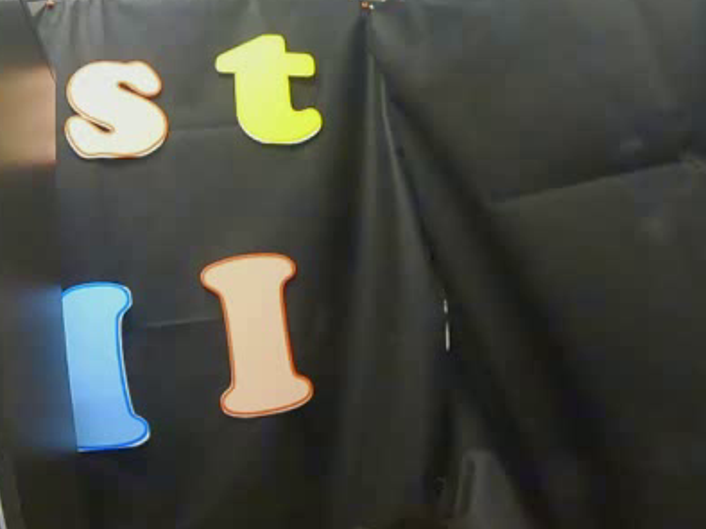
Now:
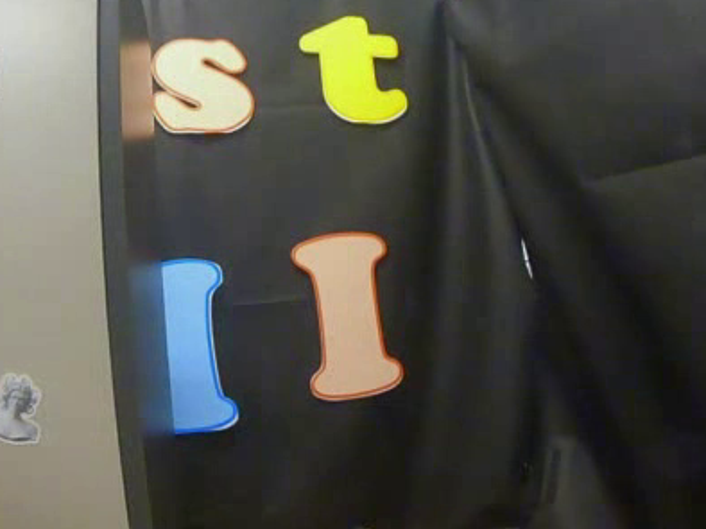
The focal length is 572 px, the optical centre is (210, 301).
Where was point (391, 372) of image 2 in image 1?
[301, 389]
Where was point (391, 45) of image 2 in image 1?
[308, 64]
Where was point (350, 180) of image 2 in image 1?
[261, 201]
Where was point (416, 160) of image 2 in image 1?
[329, 180]
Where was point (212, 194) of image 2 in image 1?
[122, 218]
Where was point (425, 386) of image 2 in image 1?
[338, 402]
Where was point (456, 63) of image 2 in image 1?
[374, 81]
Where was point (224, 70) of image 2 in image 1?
[139, 93]
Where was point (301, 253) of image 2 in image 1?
[211, 275]
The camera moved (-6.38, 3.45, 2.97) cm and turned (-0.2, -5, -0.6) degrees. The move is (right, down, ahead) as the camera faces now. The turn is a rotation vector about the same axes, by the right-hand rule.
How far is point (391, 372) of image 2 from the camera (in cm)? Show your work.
Same point in image 1: (301, 389)
Lens distortion: too large to triangulate
Estimated depth ~ 90.8 cm
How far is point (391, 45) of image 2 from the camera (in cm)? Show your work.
Same point in image 1: (308, 64)
Lens distortion: too large to triangulate
Estimated depth ~ 97.1 cm
